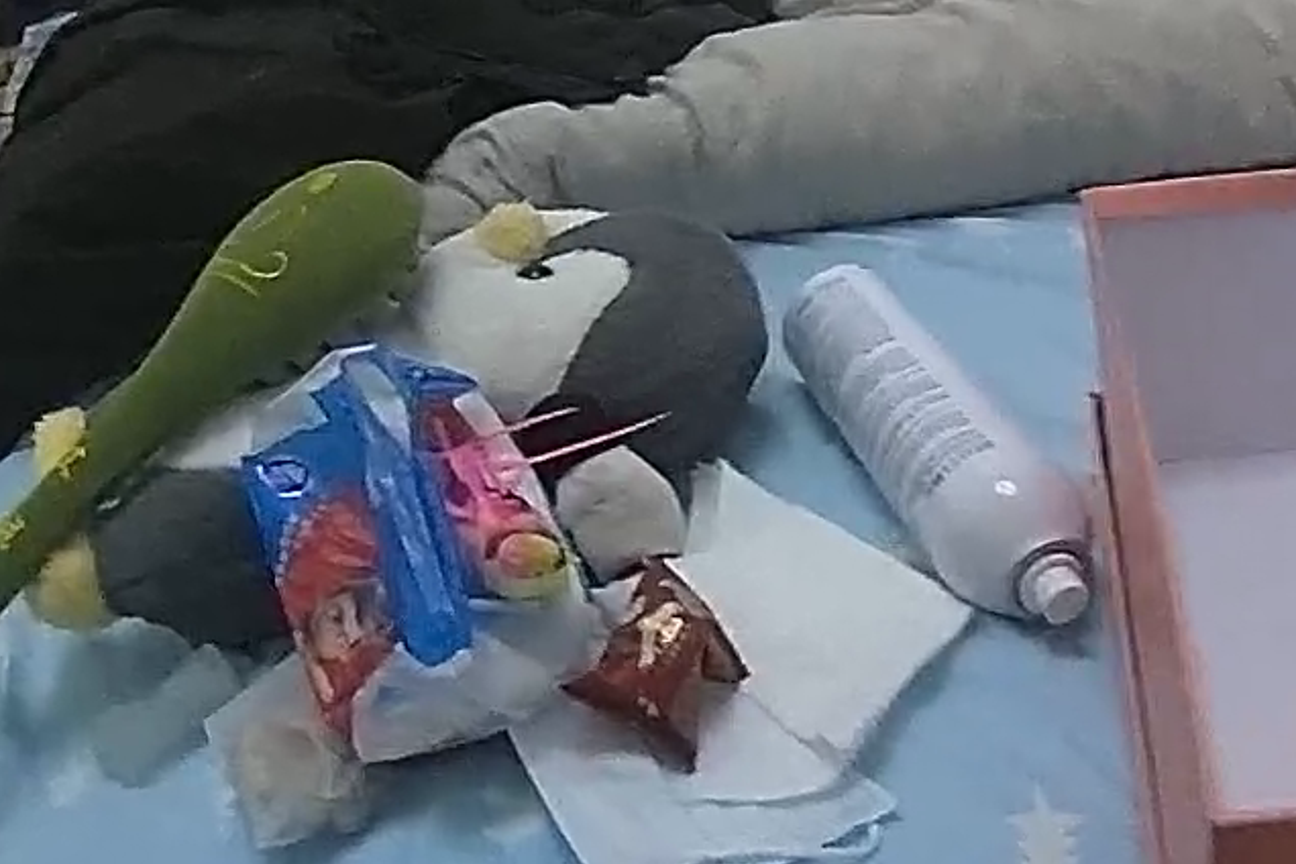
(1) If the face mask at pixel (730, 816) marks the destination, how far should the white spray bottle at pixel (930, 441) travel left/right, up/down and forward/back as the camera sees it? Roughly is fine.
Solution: Left: 8 cm, down: 12 cm and back: 8 cm
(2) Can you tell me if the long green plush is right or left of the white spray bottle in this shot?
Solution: Left
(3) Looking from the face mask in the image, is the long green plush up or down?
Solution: Up
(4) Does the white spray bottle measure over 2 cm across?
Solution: Yes
